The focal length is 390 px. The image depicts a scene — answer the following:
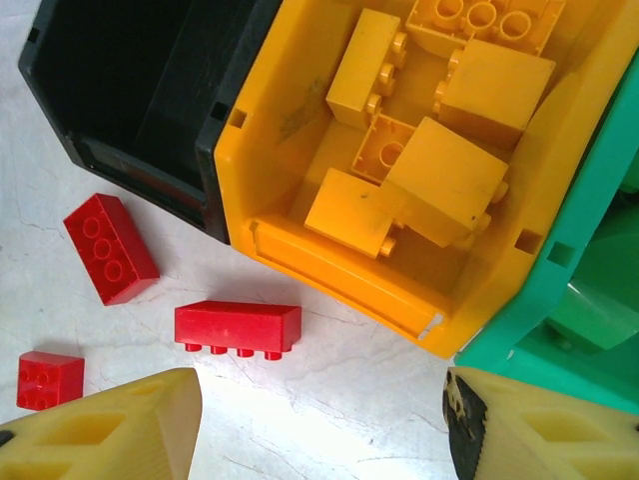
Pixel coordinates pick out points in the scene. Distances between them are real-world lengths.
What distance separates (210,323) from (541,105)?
187mm

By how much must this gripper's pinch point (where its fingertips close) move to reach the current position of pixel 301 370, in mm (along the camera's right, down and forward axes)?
(-9, 39, 134)

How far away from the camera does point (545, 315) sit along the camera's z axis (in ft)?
0.41

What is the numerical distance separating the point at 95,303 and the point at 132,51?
165 millimetres

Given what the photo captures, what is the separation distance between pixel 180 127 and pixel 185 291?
0.345ft

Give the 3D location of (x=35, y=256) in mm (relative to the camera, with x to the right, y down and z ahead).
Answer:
(-204, 11, 284)

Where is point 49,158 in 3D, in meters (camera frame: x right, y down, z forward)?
(-0.194, -0.060, 0.284)

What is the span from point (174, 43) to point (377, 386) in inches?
9.72

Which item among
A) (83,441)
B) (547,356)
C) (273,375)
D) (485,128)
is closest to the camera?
(83,441)

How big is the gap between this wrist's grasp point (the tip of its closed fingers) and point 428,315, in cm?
8.6

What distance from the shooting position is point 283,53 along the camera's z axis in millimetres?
151

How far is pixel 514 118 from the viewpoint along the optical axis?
169 mm

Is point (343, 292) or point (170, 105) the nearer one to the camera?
point (343, 292)

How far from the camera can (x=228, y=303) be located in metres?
0.23

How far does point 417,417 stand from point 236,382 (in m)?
0.11

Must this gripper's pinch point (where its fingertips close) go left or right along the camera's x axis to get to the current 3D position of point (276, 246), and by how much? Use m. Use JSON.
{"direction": "left", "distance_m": 0.020}

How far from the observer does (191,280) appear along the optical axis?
0.814ft

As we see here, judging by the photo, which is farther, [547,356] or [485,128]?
[485,128]

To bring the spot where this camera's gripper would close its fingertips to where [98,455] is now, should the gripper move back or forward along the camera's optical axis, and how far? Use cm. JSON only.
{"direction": "back", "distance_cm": 3.6}

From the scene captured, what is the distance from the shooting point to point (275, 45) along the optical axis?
151 millimetres

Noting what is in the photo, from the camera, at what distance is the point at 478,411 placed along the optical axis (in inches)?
2.94

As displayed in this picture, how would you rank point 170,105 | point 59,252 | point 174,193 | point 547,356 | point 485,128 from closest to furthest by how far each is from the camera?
point 547,356 < point 485,128 < point 174,193 < point 170,105 < point 59,252

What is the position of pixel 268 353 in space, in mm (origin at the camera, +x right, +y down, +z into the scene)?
(-24, 58, 204)

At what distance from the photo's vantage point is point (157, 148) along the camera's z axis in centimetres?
25.6

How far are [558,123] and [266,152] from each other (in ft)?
0.37

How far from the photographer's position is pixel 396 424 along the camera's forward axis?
0.21m

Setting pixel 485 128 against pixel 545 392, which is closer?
pixel 545 392
